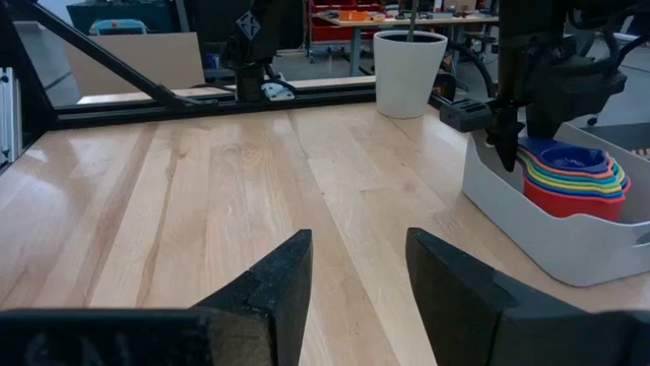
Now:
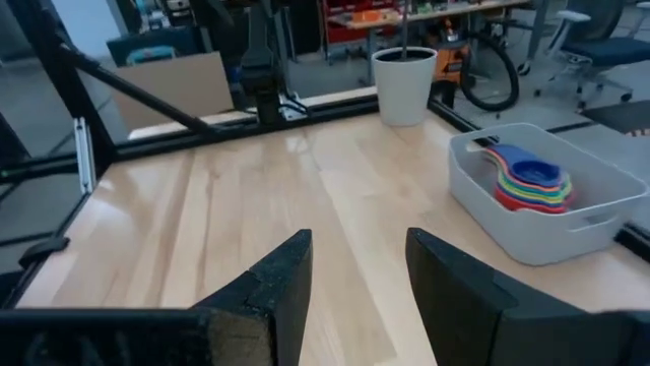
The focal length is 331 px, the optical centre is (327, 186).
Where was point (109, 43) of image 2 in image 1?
[70, 7]
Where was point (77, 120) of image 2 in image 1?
[3, 70]
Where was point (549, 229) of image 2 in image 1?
[608, 242]
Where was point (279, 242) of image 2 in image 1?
[256, 239]
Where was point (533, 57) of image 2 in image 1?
hidden
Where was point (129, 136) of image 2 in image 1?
[77, 102]
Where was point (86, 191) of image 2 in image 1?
[6, 160]
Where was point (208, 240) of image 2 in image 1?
[163, 231]
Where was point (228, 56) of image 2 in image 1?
[204, 40]
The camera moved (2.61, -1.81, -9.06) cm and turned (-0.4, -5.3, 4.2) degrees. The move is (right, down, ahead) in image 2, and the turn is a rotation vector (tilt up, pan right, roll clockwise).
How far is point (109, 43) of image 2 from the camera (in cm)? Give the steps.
Match in image 1: (70, 7)
Lens distortion: small
Corrected for the turn = (70, 7) rotated by (0.4, 5.3, -4.2) degrees = (104, 33)
Shift in y = 33 − 43 = -10 px
Pixels from centre = 33 − 186 = -153 px
Depth = (focal length × move down − pixels from centre × move ahead) / shift = (331 × (-1.81) − (-153) × (-9.06)) / (-10) = (-599.11 − 1386.18) / (-10) = -1985.29 / (-10) = 198.5 cm
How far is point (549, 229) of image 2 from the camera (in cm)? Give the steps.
Match in image 1: (608, 242)
Lens distortion: small
Corrected for the turn = (608, 242) rotated by (0.4, 5.3, -4.2) degrees = (669, 221)
Shift in x = 669 − 549 = 120 px
Pixels from centre = 669 − 327 = 342 px
Depth = (focal length × move right − pixels from centre × move ahead) / shift = (331 × 2.61 − 342 × (-9.06)) / 120 = (863.91 − (-3098.52)) / 120 = 3962.43 / 120 = 33.0 cm
